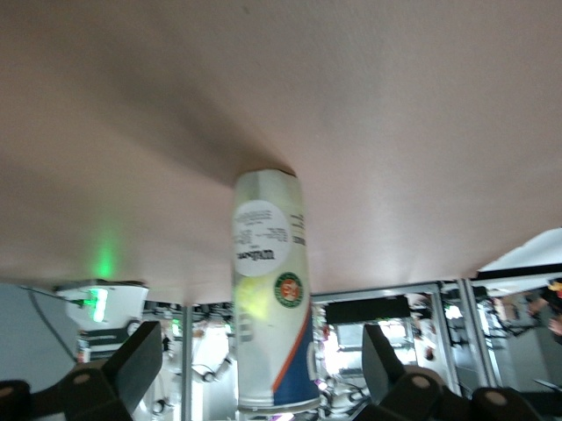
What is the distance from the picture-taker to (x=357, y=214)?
483 millimetres

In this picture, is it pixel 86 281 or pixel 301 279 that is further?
pixel 86 281

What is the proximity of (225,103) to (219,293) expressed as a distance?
106.7 cm

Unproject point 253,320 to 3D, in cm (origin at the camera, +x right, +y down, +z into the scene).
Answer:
(-2.6, 9.0, 28.7)

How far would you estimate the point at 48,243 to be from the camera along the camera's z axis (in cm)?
50.0

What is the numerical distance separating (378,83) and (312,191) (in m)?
0.18

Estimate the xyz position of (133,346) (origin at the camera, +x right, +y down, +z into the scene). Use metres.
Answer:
(-0.055, 0.049, 0.124)

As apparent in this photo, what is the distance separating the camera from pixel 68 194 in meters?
0.35

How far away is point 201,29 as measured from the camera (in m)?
0.17

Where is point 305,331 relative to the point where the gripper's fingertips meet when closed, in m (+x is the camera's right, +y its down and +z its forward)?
(0.029, 0.038, 0.127)

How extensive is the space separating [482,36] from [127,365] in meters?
0.24

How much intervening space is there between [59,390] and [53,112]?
19.6 centimetres

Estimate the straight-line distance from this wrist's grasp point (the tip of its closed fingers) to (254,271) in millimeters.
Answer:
133

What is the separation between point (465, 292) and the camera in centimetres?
126.5

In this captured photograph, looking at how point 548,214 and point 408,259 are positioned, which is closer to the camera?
point 548,214

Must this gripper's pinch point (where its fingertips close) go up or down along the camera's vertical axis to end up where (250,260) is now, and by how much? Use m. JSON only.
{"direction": "up", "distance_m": 0.021}

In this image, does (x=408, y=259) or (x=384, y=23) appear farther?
(x=408, y=259)

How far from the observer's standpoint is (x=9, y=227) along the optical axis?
0.43 meters

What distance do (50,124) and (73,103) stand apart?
33mm

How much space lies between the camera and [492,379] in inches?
45.16

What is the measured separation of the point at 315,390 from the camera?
0.28 m

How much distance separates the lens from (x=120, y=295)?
87.0 cm

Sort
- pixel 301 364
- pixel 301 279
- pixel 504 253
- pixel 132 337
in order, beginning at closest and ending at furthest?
pixel 132 337 → pixel 301 364 → pixel 301 279 → pixel 504 253

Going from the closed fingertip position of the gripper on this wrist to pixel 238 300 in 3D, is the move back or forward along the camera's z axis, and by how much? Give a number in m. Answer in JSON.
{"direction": "forward", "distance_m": 0.139}

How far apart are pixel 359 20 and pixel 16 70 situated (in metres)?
0.19

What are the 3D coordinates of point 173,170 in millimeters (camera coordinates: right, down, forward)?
(-103, -41, 317)

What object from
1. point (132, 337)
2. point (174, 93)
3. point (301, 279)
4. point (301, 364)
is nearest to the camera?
point (132, 337)
